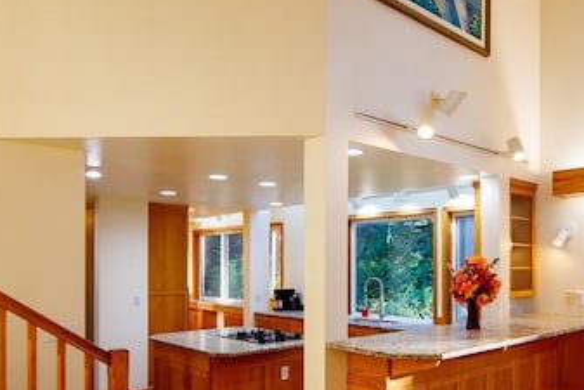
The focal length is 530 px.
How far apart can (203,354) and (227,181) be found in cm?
157

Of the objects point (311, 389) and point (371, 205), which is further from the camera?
point (371, 205)

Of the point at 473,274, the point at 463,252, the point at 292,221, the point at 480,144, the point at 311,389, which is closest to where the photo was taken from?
the point at 311,389

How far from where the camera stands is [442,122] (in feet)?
13.5

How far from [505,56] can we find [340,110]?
241cm

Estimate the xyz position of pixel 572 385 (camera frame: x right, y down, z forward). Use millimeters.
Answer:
(2529, 1715, 4457)

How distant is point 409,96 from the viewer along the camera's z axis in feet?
12.6

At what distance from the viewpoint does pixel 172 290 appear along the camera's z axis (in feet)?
22.8

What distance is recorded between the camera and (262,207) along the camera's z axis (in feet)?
23.1

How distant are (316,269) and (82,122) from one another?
1.67m

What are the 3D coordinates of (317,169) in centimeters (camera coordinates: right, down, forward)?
(17, -15, 325)

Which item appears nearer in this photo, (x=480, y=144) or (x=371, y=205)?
(x=480, y=144)

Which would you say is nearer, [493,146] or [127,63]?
[127,63]

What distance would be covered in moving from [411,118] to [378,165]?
474mm

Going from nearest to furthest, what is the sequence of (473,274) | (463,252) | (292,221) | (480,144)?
(473,274)
(480,144)
(463,252)
(292,221)

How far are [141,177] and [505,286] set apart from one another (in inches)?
134

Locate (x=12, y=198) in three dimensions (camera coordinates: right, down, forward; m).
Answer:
(-1.74, 0.03, 3.59)

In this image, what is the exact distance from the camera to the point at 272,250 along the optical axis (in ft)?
27.1

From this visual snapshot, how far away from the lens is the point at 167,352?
4.89m

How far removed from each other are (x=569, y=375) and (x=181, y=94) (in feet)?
13.2

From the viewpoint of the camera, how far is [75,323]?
12.3ft

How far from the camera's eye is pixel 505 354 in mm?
3926

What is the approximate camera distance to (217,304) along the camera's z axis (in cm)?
858
